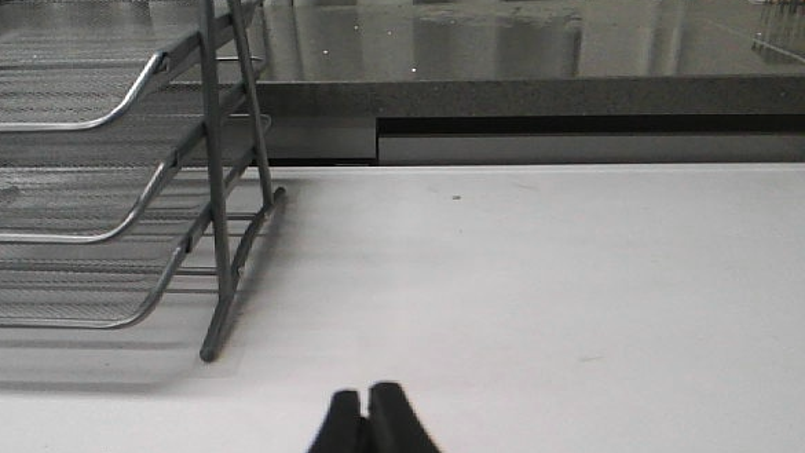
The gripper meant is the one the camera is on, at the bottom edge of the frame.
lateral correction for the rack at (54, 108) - Left: 19.0 centimetres
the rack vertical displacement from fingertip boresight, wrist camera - Up: 0.9 centimetres
